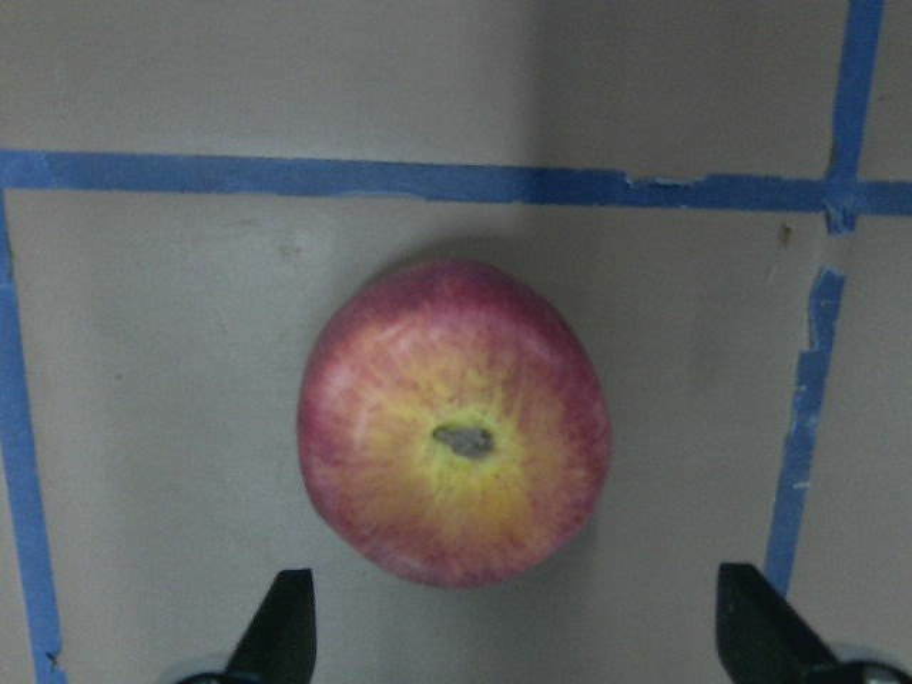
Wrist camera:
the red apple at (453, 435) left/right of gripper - Left
